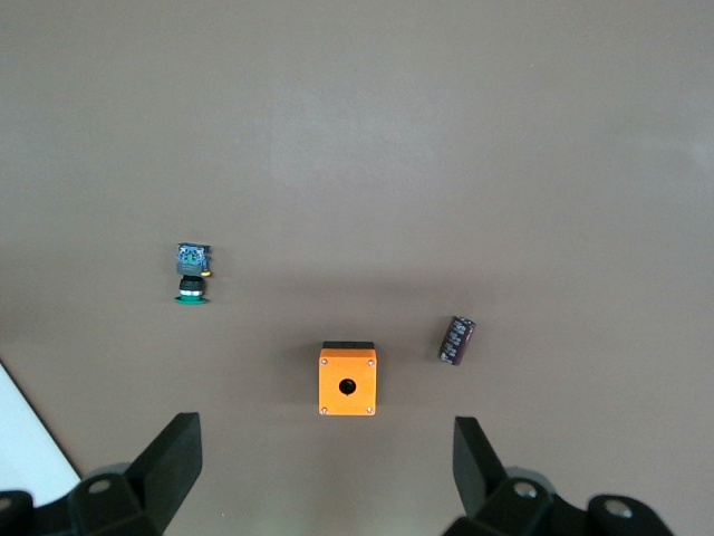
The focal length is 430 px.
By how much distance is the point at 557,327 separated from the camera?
599mm

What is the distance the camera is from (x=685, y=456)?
634 mm

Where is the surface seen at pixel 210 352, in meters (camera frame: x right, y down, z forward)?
(-0.208, 0.115, 0.600)

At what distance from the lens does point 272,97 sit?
54.6 cm

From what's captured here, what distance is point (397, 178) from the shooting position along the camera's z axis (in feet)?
1.849

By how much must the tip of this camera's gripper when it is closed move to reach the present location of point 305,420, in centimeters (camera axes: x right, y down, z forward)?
(-6.8, 15.6, 45.4)

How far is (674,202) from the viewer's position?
573 mm

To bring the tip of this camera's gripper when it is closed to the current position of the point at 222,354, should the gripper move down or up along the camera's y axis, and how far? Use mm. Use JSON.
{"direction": "down", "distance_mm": 58}

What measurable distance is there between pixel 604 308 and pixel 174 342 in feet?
1.964

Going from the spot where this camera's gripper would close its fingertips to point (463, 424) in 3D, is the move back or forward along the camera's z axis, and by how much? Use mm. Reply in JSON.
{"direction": "back", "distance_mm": 23}

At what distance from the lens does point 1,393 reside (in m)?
0.594

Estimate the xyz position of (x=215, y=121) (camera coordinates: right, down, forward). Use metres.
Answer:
(-0.184, -0.190, 0.550)

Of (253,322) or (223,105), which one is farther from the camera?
(253,322)

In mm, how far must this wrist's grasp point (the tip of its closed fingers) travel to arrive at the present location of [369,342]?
438

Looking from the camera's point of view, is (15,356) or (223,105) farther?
(15,356)

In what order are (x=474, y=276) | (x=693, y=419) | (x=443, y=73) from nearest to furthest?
(x=443, y=73) < (x=474, y=276) < (x=693, y=419)

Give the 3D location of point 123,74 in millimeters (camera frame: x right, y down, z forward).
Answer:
(-298, -246, 539)

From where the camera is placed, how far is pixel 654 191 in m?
0.570

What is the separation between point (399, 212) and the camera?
0.571 m

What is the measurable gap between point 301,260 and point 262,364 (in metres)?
0.158

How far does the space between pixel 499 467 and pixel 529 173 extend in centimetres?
51.7

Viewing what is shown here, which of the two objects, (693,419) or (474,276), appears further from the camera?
(693,419)

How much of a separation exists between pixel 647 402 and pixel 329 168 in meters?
0.562

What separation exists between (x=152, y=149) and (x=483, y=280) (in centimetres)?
47.0

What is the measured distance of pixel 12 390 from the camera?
0.603m

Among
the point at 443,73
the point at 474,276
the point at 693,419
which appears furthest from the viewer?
the point at 693,419

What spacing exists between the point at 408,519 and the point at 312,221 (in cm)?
46.7
